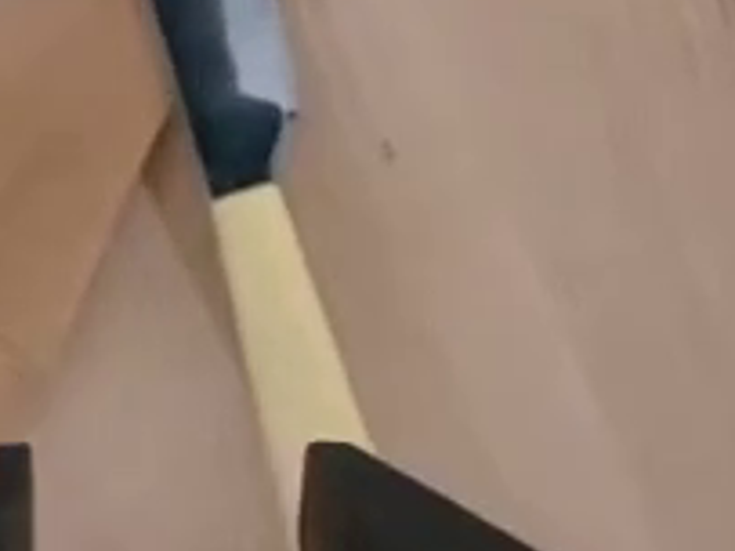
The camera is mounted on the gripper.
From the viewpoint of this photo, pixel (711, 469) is 198 mm away.
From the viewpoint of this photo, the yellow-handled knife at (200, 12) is 157 mm away.
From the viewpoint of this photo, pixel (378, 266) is 181 mm away.
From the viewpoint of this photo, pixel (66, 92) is 163 mm away.
